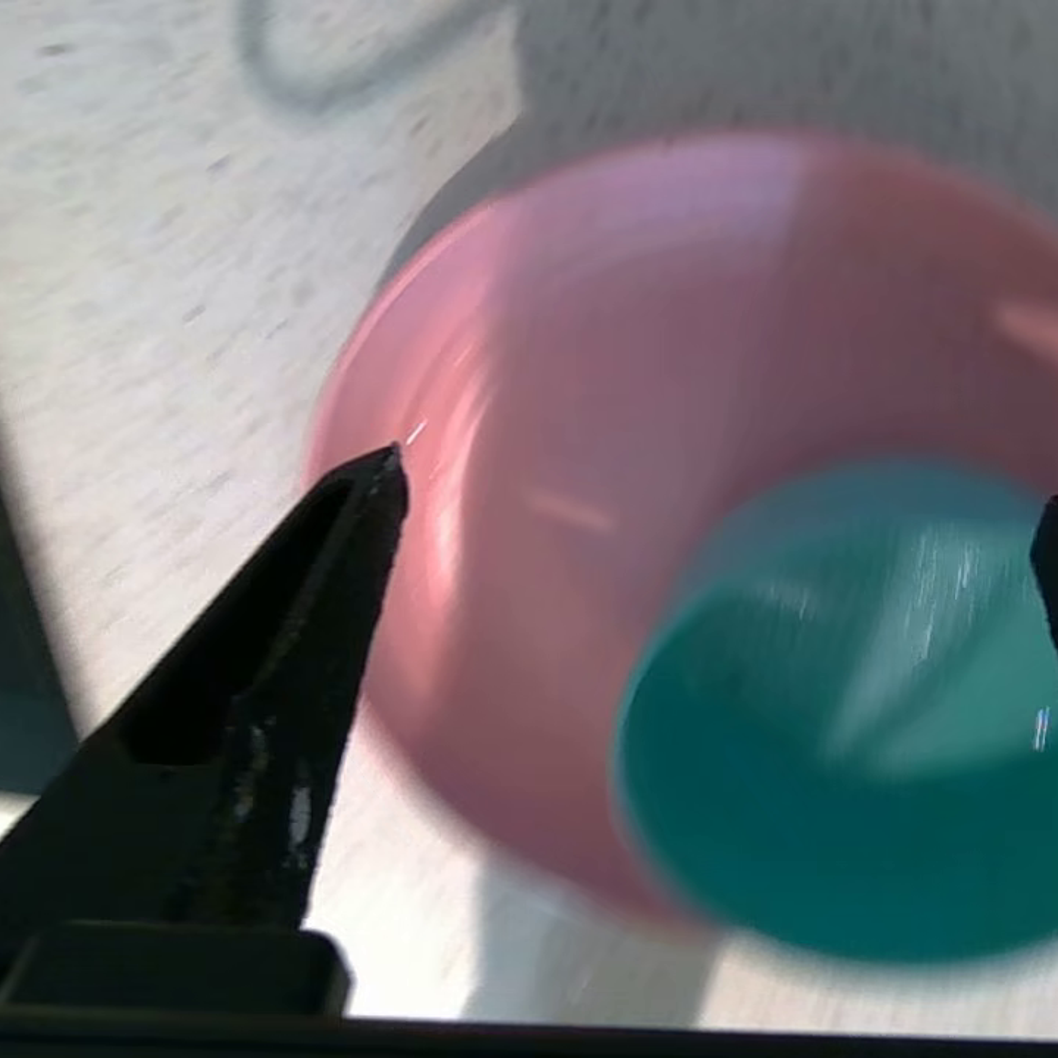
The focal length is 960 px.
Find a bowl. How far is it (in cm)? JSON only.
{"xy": [864, 735], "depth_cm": 22.9}
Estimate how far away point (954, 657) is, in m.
0.217
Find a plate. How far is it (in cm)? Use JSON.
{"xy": [570, 441], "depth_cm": 21.4}
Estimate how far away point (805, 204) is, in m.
0.176
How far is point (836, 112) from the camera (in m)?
0.180
